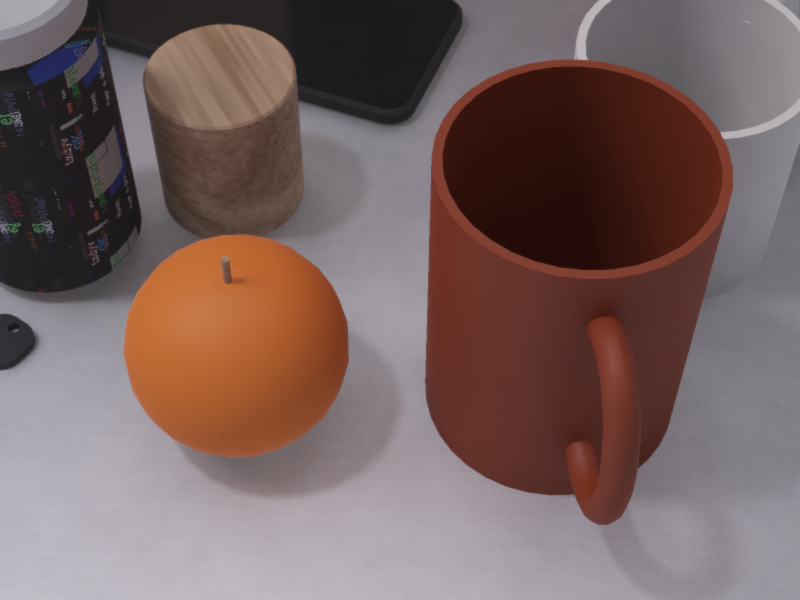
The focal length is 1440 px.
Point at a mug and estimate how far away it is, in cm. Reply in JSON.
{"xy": [542, 326], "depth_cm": 39.3}
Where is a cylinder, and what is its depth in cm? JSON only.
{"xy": [226, 130], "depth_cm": 48.1}
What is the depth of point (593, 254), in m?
0.487
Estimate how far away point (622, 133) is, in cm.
44.0
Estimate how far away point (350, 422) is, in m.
0.478
